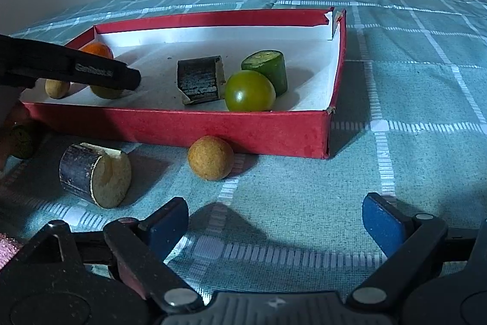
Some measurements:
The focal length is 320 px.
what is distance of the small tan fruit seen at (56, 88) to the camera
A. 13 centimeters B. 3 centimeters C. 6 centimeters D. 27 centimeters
D
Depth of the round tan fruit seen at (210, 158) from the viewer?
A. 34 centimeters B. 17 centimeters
B
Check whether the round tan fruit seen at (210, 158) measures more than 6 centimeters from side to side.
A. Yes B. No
B
